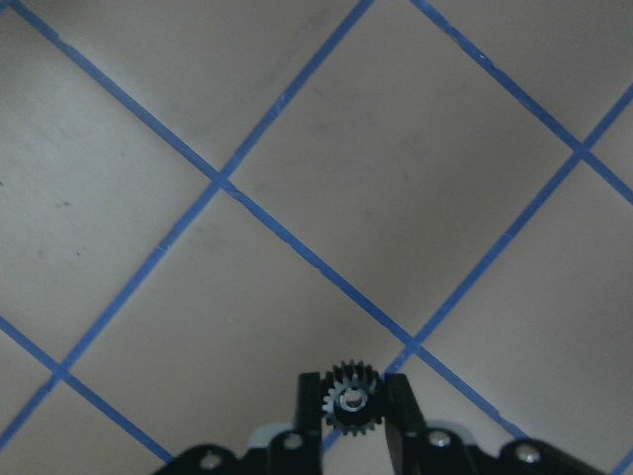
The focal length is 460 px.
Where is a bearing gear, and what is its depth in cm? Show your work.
Position in the image: (352, 385)
Endpoints: (350, 431), (352, 360)
Size in the image = √((352 - 350)² + (431 - 360)²) = 71 px
Physical size ≈ 2.1 cm
Distance from the camera = focal length · physical size / size in the image = 460 · 2.1 / 71 = 13.6 cm
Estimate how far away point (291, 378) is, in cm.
44.2
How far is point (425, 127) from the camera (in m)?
0.423
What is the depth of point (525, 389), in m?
0.445
